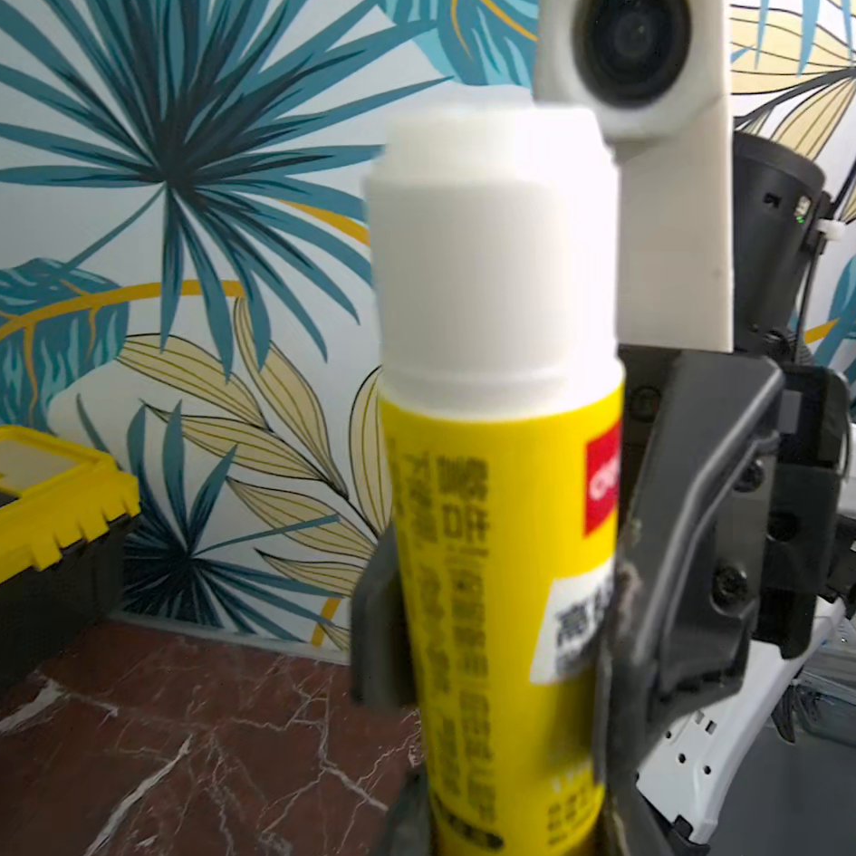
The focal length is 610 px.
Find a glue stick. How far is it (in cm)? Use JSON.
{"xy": [494, 186], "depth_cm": 4.7}
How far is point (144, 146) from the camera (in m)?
0.58
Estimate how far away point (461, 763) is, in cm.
6.7
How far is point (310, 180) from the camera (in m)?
0.59
